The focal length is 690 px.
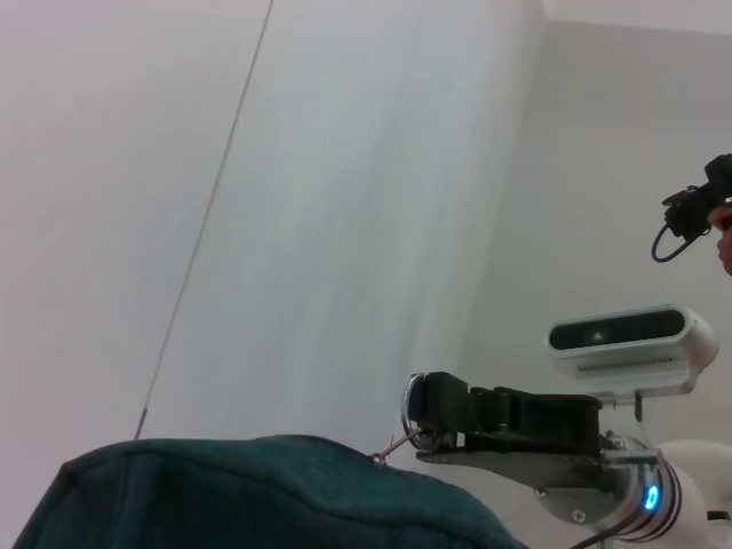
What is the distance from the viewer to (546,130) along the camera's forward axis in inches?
60.62

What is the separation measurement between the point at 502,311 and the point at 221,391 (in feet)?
2.911

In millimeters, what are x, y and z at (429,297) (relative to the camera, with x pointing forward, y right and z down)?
(1200, 122, 35)

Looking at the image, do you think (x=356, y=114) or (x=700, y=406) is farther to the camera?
(x=700, y=406)

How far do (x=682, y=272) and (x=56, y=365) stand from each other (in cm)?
125.1

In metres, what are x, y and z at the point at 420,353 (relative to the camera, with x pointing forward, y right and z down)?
(1.216, 0.108, 0.134)

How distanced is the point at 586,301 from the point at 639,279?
113 mm

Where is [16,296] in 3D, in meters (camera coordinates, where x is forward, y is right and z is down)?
(0.459, -0.223, 0.012)

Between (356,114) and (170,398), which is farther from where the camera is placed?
(356,114)

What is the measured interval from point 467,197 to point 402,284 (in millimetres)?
296

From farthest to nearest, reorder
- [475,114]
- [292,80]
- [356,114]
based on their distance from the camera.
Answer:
[475,114], [356,114], [292,80]

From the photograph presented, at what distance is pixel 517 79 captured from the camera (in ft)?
4.657

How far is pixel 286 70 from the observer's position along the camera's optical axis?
0.683 meters

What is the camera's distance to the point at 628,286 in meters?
1.420

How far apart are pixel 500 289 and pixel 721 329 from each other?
424 millimetres

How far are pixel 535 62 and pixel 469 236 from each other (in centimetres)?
46.9

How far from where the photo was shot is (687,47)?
5.007 feet

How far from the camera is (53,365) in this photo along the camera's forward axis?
0.498 meters

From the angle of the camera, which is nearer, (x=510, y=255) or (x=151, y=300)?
(x=151, y=300)

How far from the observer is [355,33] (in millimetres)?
793

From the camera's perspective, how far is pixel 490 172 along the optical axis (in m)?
1.377

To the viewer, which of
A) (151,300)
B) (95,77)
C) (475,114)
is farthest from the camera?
(475,114)

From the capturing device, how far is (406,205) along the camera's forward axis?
102.4 centimetres
